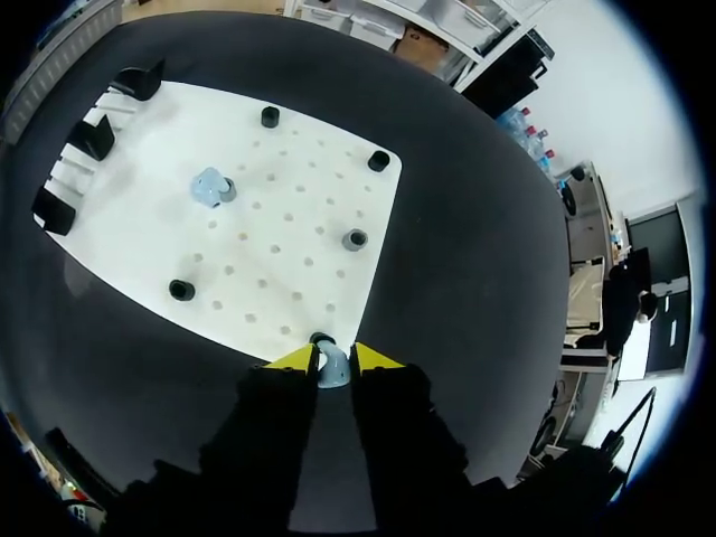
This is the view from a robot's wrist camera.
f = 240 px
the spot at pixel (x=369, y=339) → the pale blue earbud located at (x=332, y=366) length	4.9 centimetres
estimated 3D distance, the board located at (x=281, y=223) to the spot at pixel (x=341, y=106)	11.3 centimetres
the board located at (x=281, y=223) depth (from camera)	12.9 centimetres
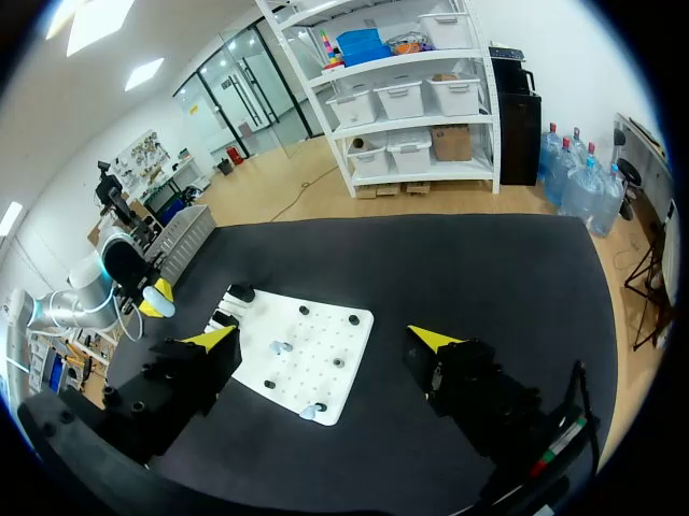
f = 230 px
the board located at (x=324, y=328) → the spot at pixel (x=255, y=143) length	429.3 centimetres
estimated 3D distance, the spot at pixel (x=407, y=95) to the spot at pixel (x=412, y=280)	125.5 centimetres
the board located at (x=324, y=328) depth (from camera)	29.8 centimetres
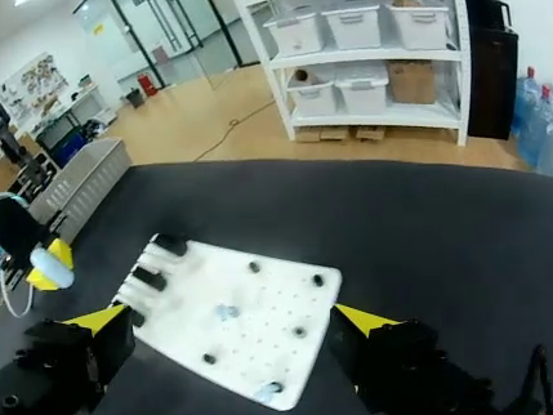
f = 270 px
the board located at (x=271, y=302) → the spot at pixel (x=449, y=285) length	19.7 centimetres
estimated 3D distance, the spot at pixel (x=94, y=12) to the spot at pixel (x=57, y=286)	471.7 centimetres
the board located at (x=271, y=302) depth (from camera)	28.6 centimetres
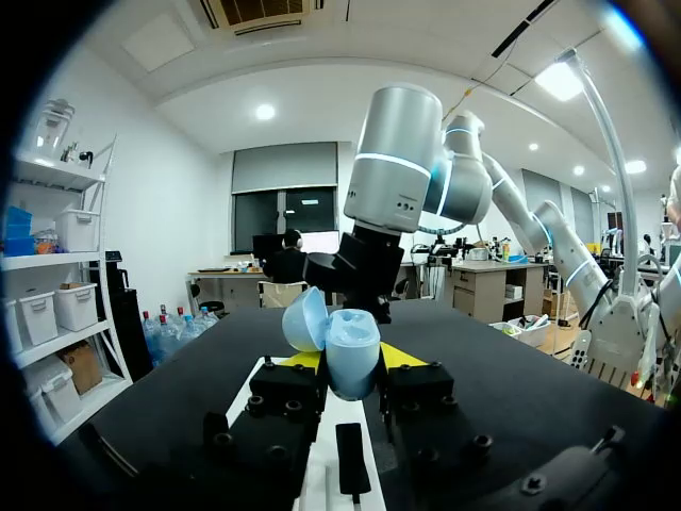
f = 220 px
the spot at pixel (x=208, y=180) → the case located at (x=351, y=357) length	333.6 centimetres
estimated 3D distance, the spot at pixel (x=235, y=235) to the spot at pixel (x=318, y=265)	310.7 centimetres
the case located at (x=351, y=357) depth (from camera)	9.3 centimetres
